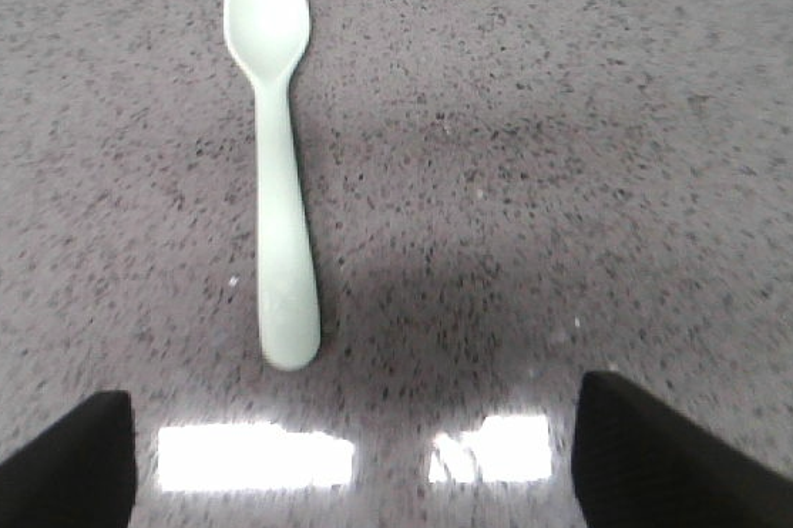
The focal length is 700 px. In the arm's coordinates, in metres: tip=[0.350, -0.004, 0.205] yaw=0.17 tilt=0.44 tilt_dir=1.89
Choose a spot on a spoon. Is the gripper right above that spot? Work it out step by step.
Spoon: pixel (268, 13)
Spot straight below the gripper: (368, 355)
Error right in the image ~ -0.039 m
Error up in the image ~ 0.125 m
Image right, in the arm's axes = (cos(yaw), sin(yaw)) = (cos(0.17), sin(0.17)) = (0.986, 0.169)
Image up, in the arm's axes = (-sin(yaw), cos(yaw)) = (-0.169, 0.986)
Move = error right * image right + error up * image up = -0.039 * (0.986, 0.169) + 0.125 * (-0.169, 0.986) = (-0.060, 0.117) m
New position = tip + move = (0.350, -0.004) + (-0.060, 0.117) = (0.290, 0.113) m
Length of the move = sqrt((-0.060)**2 + 0.117**2) = 0.131 m
Lined up (within 0.02 m)? 0.131 >= 0.02, so no
